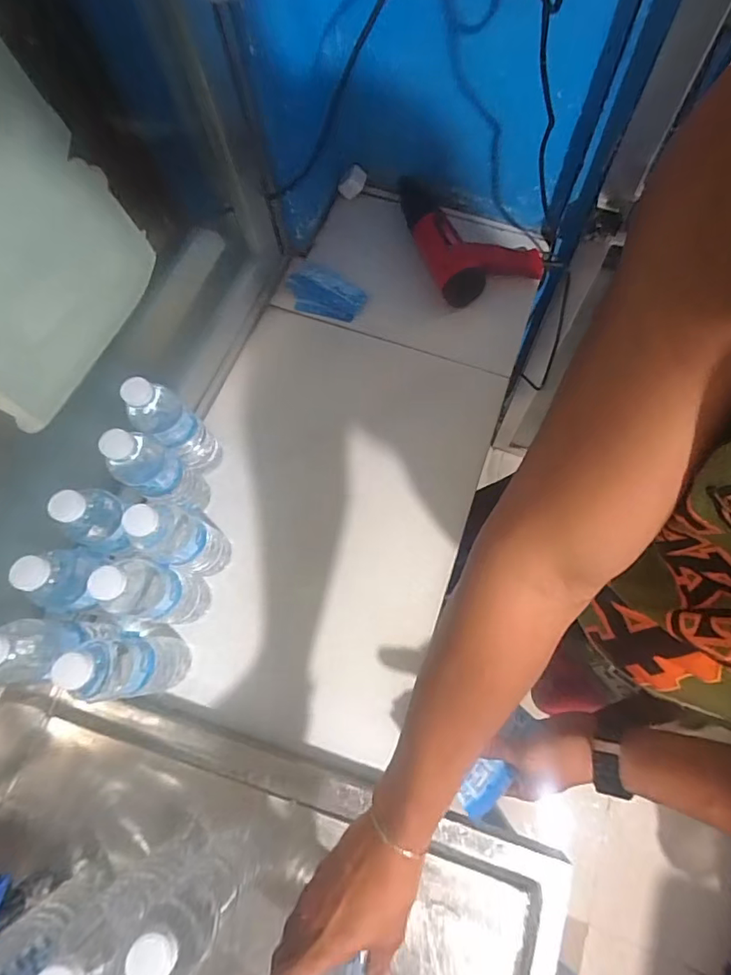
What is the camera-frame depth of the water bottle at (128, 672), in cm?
54.0
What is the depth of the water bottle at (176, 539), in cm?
59.1
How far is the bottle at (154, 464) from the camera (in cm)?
62.2
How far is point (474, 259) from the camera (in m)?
0.84
